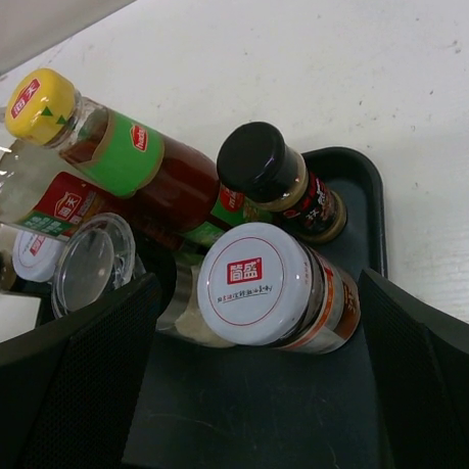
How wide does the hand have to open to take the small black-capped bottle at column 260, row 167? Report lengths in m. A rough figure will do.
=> Maybe 0.04m.
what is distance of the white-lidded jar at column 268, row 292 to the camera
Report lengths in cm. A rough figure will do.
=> Around 19cm.
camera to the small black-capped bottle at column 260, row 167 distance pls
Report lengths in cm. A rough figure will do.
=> I'd say 21cm.
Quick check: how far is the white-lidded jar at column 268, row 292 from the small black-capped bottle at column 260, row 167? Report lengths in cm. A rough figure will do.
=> Just about 6cm.
